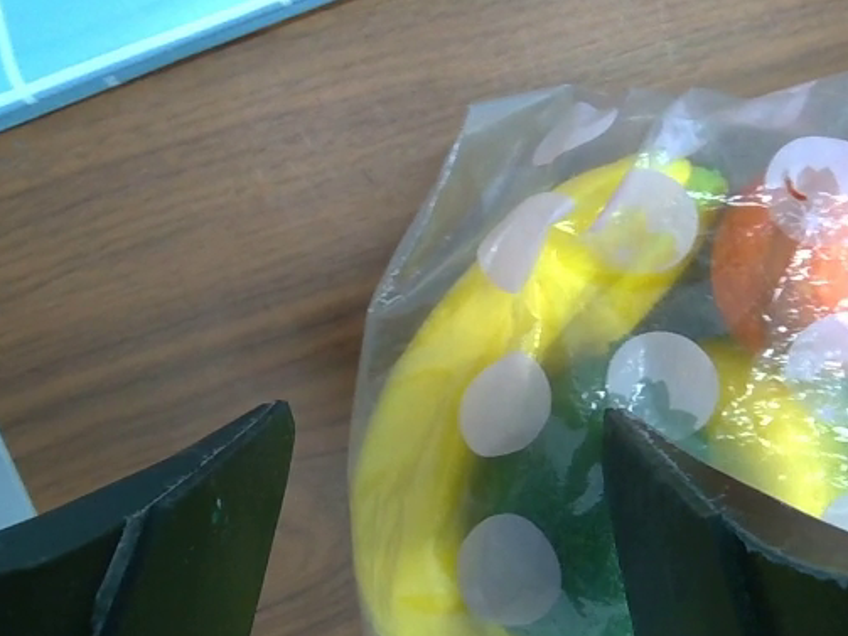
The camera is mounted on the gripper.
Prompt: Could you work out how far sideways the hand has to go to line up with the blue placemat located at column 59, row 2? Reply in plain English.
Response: The TCP must translate sideways to align with the blue placemat located at column 59, row 2, by 11.7 cm left.

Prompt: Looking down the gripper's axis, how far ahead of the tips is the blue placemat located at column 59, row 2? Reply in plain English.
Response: The along-axis distance from the fingertips to the blue placemat located at column 59, row 2 works out to 11.9 cm.

